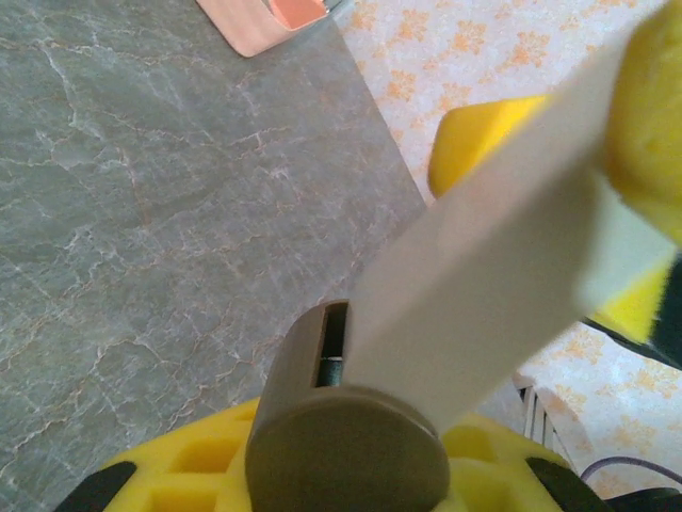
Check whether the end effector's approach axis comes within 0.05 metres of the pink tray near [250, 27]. No.
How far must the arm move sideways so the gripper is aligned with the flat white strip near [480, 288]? Should be 1.7 centimetres to the right.
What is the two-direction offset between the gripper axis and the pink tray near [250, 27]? The gripper should go 7.1 centimetres to the left and 9.2 centimetres up.
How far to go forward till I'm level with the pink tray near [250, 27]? 29.5 centimetres in the pointing direction.
